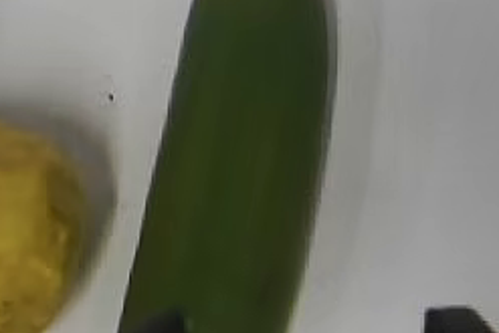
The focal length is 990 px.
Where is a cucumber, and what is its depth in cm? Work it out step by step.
Pixel: (221, 253)
Edge pixels: (145, 205), (307, 240)
Size in the image = sqrt((307 - 145)^2 + (240 - 205)^2) = 166 px
Physical size ≈ 4.9 cm
Depth = focal length * physical size / size in the image = 990 * 4.9 / 166 = 29.2 cm
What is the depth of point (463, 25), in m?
0.32
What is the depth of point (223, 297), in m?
0.28
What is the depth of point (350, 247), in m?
0.31
